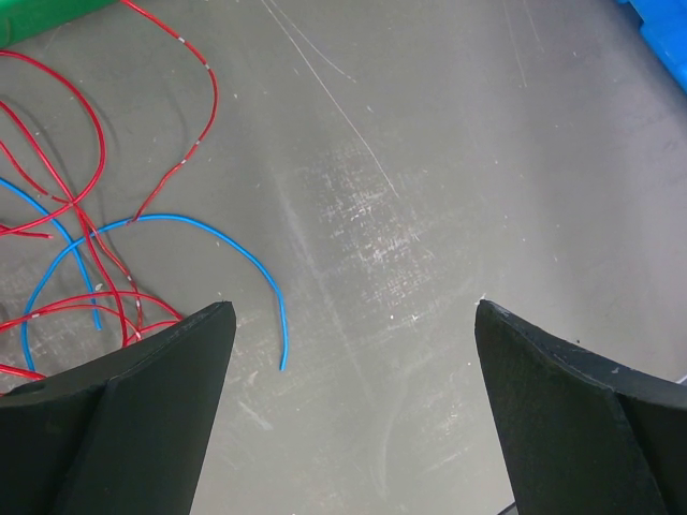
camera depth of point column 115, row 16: 20.2 centimeters
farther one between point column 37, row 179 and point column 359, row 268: point column 359, row 268
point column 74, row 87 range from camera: 20.0 centimeters
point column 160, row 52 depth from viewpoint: 21.0 centimeters
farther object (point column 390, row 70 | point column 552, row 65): point column 552, row 65
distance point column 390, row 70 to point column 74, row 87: 16.9 centimeters
